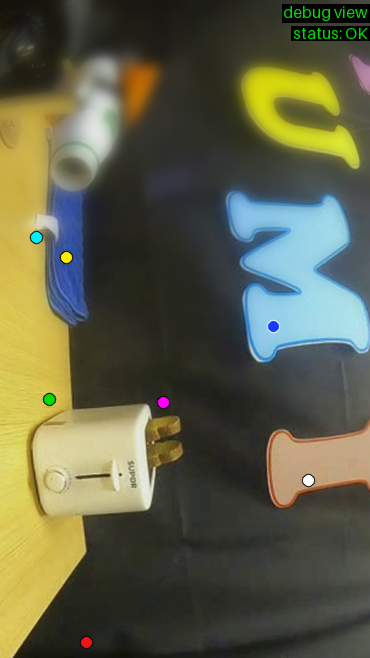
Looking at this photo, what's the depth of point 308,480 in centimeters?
~71.0 centimeters.
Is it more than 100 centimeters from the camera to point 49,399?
No.
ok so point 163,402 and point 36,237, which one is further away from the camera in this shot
Point 163,402.
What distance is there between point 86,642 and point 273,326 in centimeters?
~70.8 centimeters.
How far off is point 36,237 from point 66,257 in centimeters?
~9.7 centimeters.
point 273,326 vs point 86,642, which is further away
Point 273,326.
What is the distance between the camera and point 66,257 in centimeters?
~65.8 centimeters.
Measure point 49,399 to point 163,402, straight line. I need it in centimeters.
~25.3 centimeters.
